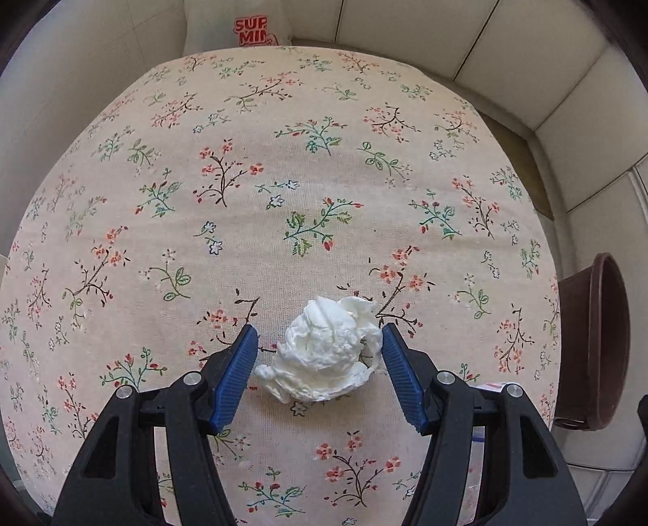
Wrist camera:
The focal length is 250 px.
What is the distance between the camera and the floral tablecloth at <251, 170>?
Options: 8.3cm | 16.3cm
16.3cm

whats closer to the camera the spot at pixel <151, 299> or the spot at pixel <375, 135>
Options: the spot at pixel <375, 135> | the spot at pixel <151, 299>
the spot at pixel <151, 299>

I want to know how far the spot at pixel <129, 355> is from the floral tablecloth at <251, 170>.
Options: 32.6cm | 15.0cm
15.0cm

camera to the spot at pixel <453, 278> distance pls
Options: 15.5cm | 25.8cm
15.5cm

